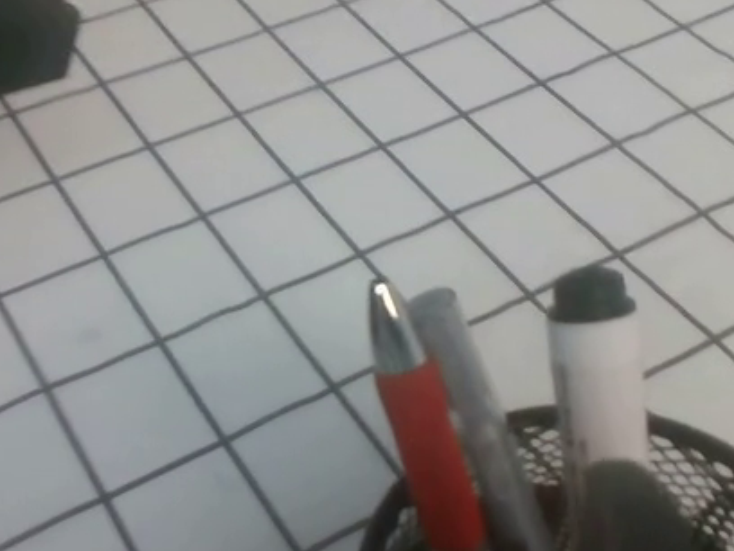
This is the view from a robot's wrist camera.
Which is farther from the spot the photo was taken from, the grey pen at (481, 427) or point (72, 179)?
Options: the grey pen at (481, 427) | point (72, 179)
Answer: point (72, 179)
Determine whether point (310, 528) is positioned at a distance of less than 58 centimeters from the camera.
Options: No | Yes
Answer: Yes
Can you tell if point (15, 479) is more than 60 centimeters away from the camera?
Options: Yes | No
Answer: No
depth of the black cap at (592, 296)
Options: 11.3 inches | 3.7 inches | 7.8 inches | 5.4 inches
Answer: 7.8 inches
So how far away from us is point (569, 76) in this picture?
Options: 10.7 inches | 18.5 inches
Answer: 18.5 inches
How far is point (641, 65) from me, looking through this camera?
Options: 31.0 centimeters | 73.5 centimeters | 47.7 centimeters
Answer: 47.7 centimeters
